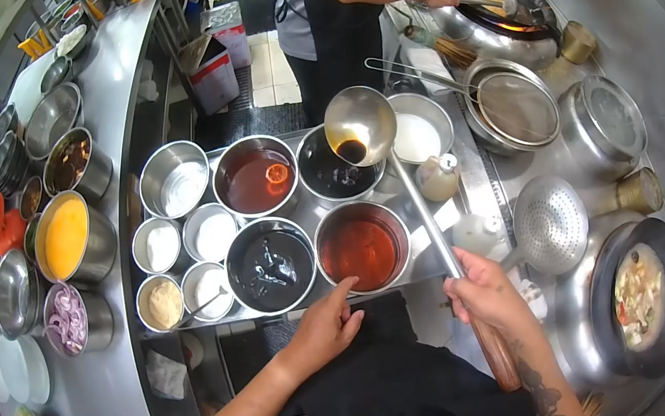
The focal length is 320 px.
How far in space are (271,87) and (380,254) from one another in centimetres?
137.4

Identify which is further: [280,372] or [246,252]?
[246,252]

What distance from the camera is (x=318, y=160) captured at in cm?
72.3

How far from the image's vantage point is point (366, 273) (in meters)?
0.666

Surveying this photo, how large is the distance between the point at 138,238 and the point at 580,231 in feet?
3.630

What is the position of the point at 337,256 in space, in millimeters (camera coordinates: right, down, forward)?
(11, 102, 667)

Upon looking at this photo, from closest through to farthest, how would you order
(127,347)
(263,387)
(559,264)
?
1. (263,387)
2. (127,347)
3. (559,264)

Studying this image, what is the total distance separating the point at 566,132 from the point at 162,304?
1.239 metres

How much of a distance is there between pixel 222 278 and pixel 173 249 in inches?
5.53

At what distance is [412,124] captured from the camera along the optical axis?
0.673m

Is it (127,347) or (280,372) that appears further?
(127,347)

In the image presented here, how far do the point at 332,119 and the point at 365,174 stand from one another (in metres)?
0.183

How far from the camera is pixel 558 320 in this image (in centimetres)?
67.2

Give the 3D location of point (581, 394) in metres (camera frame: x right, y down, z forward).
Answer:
(0.726, 0.557, 0.608)

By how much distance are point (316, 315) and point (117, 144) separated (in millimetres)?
674

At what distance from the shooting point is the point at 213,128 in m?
1.689

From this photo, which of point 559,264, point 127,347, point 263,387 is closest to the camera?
point 263,387

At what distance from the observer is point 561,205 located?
2.325 ft

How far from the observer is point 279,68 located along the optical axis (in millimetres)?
1740

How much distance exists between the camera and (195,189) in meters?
0.707

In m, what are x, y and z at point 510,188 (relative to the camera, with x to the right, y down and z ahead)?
(0.495, -0.058, 0.791)

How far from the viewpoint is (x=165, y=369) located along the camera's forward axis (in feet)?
2.629

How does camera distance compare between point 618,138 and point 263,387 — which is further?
point 618,138
